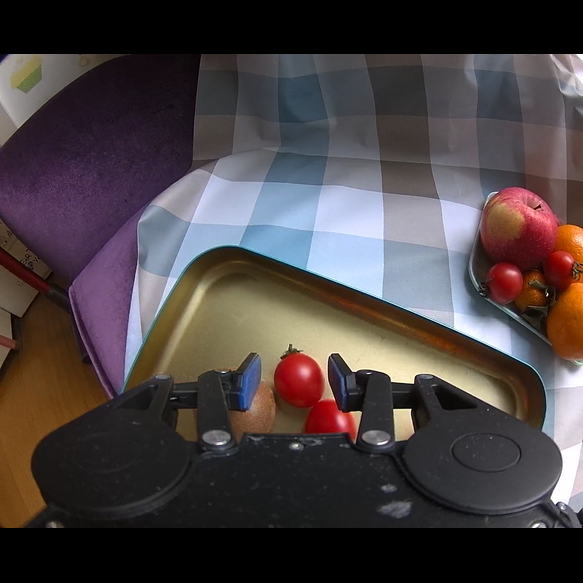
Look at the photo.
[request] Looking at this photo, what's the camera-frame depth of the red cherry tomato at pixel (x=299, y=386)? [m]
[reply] 0.167
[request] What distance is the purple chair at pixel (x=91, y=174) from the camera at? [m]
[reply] 0.227
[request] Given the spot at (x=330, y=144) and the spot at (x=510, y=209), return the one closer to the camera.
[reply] spot at (x=510, y=209)
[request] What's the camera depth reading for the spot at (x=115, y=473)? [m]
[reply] 0.039
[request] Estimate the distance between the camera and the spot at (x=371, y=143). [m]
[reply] 0.292
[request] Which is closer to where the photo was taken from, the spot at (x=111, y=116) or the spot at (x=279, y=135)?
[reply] spot at (x=111, y=116)
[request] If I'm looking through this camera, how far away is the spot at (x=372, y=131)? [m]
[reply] 0.282
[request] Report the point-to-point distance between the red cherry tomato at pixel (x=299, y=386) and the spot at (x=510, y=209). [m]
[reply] 0.213
